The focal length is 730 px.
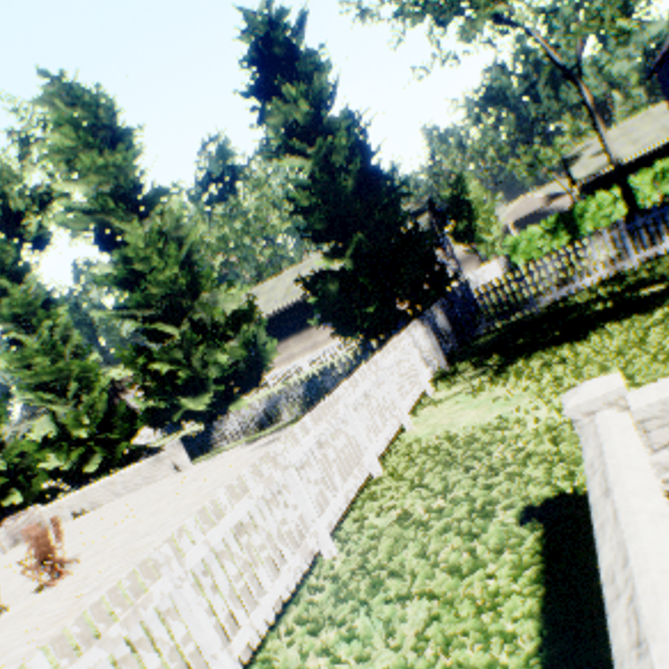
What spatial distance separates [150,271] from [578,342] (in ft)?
55.0

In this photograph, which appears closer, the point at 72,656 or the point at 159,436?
the point at 72,656

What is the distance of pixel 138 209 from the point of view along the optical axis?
26.9 meters

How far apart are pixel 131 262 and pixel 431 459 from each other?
1838 centimetres

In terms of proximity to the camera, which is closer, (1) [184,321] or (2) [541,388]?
(2) [541,388]

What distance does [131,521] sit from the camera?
17.7 m

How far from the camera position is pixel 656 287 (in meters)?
15.5

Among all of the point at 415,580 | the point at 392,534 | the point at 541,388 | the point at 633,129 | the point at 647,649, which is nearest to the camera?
the point at 647,649

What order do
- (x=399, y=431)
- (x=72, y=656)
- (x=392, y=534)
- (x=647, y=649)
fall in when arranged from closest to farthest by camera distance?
(x=647, y=649) < (x=72, y=656) < (x=392, y=534) < (x=399, y=431)

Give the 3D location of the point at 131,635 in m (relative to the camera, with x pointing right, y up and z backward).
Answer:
(-1.37, -2.03, -4.63)

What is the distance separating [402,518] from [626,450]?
12.7 ft

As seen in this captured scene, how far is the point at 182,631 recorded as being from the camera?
16.7 ft

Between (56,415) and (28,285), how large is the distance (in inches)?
191

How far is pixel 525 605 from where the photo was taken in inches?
186

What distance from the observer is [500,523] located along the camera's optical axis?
255 inches

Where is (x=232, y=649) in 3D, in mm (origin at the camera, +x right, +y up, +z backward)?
(-812, -2501, -5453)

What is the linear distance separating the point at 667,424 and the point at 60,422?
25.4 m

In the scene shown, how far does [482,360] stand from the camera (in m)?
16.3

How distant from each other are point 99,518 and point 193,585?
17481 millimetres

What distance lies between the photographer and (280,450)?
771 centimetres

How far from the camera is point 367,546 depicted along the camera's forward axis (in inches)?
300

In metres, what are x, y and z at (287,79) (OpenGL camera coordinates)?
(-1.56, 7.95, -25.35)

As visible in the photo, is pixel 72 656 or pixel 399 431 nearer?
pixel 72 656
